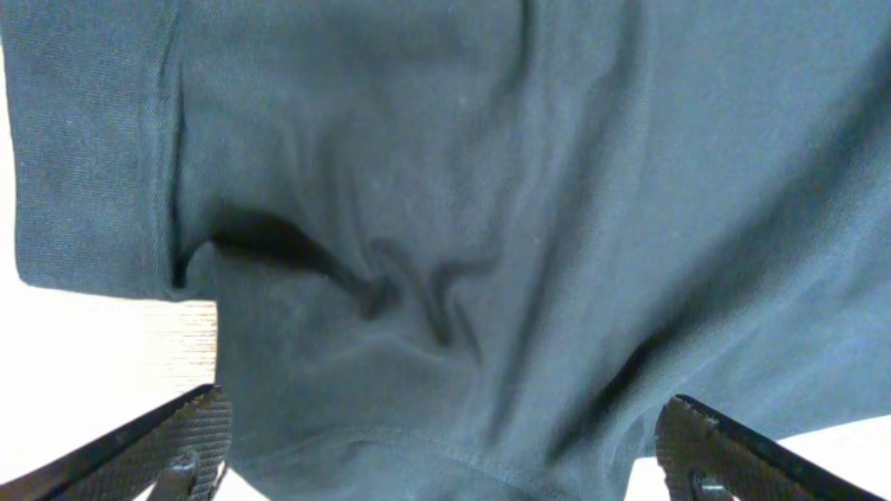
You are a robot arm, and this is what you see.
Query: How far in front of the end effector tip, along its axis, is the cloth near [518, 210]? No need to be exact. Say it as you would aloud.
Result: Twelve centimetres.
Query: Is the cloth sitting left or right of the fingertips?
Result: Right.
